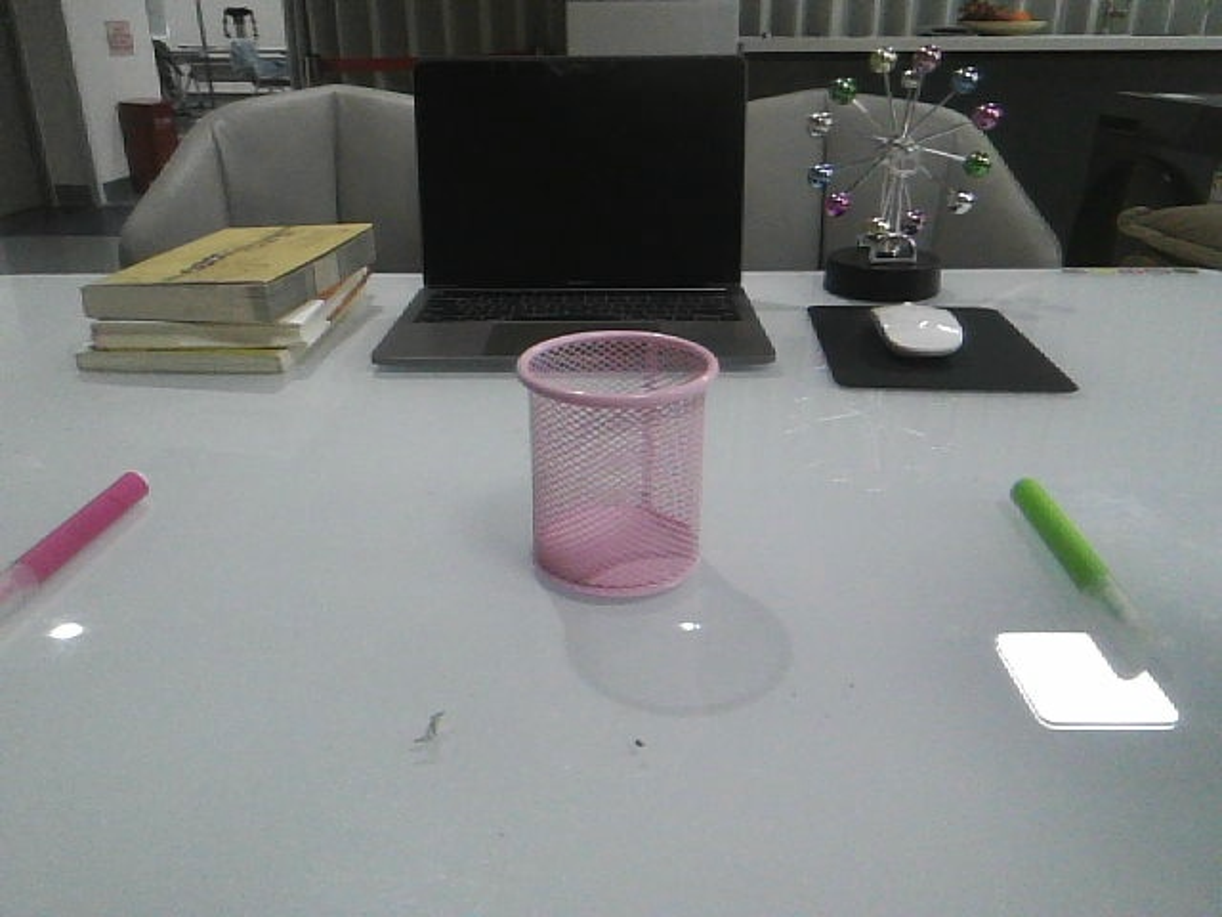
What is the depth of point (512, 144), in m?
0.859
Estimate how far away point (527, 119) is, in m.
0.856
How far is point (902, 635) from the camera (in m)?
0.399
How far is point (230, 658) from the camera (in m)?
0.389
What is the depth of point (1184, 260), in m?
1.538
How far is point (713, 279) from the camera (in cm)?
87.7
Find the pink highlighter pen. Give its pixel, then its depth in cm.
(134, 488), 49.7 cm
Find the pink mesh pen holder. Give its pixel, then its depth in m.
(619, 419), 0.385 m
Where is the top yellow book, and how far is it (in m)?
(243, 283), 0.682 m
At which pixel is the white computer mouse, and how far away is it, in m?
(917, 329), 0.707 m
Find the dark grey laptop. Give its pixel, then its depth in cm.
(560, 195), 86.9 cm
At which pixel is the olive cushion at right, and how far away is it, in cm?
(1194, 232), 154.8 cm
